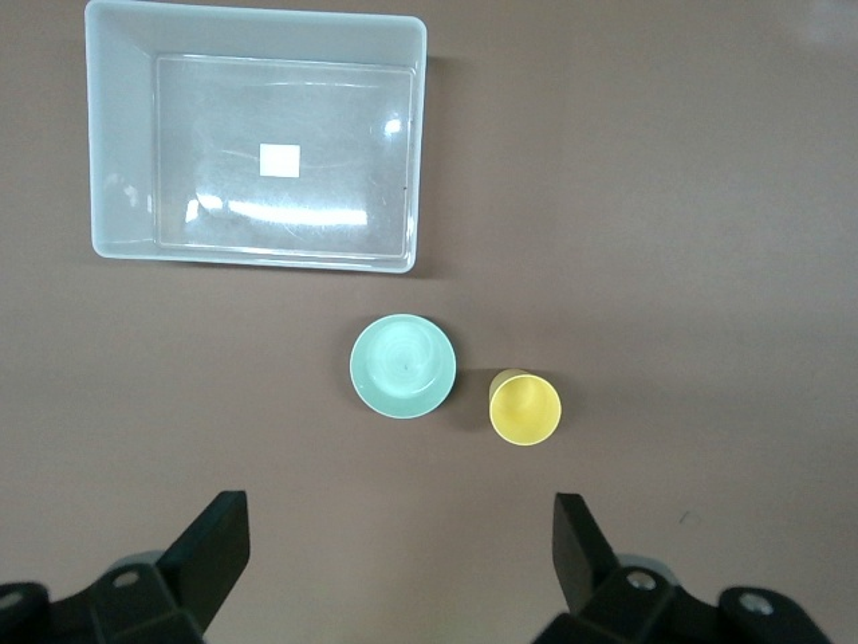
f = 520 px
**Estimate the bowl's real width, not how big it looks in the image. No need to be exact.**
Roughly 0.12 meters.

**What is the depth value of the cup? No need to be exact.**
Roughly 0.60 meters.

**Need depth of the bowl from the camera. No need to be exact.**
Roughly 0.63 meters.

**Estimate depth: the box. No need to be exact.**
Roughly 0.54 meters.

